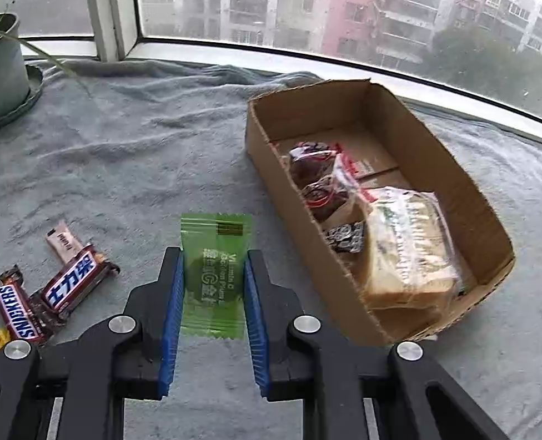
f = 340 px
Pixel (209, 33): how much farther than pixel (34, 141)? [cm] about 10.3 cm
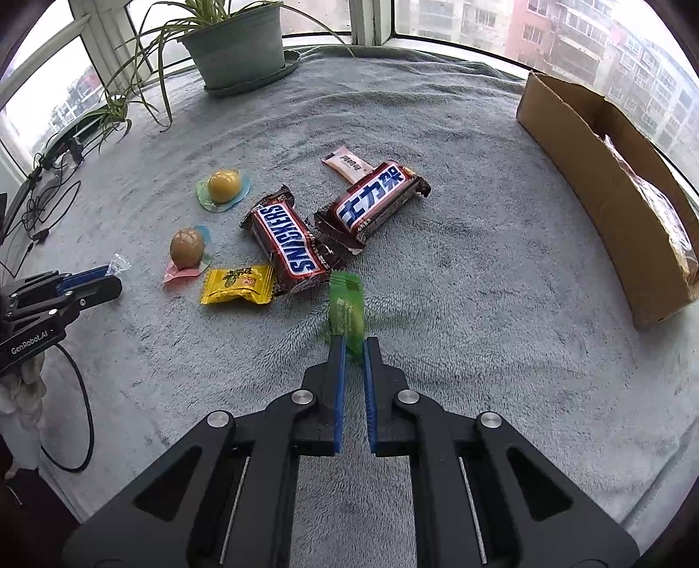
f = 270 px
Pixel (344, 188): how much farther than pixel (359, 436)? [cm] about 6.6 cm
